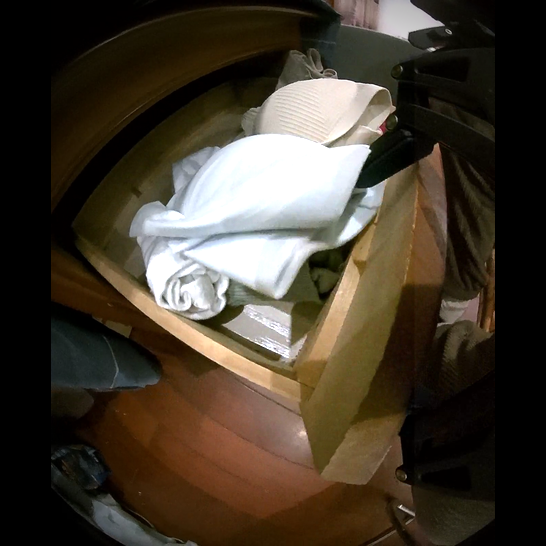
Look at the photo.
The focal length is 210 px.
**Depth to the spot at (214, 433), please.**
35.4 cm

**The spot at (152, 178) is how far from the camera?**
22.5 cm

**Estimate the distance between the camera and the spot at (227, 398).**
38.6 cm

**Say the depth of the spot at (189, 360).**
41.3 cm

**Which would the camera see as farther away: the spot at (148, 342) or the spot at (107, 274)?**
The spot at (148, 342)

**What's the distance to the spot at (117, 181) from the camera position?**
17.5 cm

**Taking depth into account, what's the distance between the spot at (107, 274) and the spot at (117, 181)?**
14.9 cm

